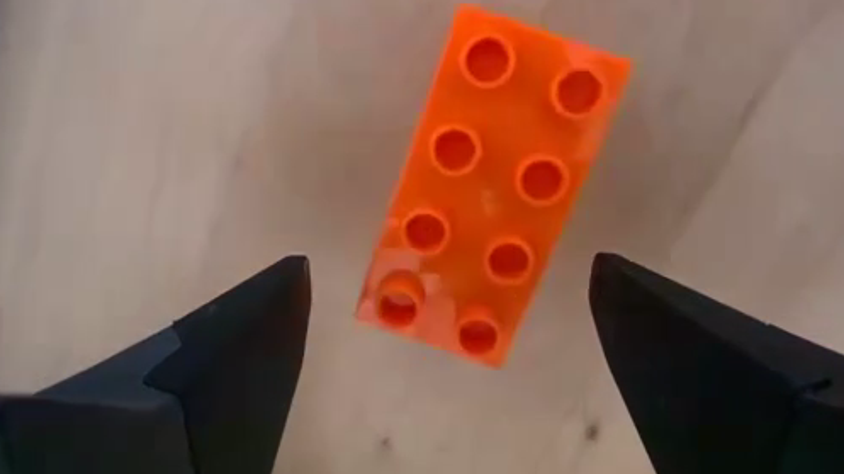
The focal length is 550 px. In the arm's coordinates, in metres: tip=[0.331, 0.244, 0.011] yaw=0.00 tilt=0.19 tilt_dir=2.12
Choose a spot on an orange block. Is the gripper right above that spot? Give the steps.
Orange block: at (498, 187)
Going straight down, the gripper lands at: (454, 288)
Offset right in the picture ≈ 0.008 m
Offset up in the picture ≈ 0.022 m
Picture right, in the arm's axes = (cos(yaw), sin(yaw)) = (cos(0.00), sin(0.00)) = (1.000, 0.000)
Picture up, in the arm's axes = (-sin(yaw), cos(yaw)) = (0.000, 1.000)
Move = offset right × picture right + offset up × picture up = 0.008 × (1.000, 0.000) + 0.022 × (0.000, 1.000) = (0.008, 0.022) m
Target = tip + move = (0.331, 0.244) + (0.008, 0.022) = (0.339, 0.266) m
Distance to move = √(0.008² + 0.022²) = 0.023 m
Lined up (within 0.02 m)? 0.023 ≥ 0.02, so no
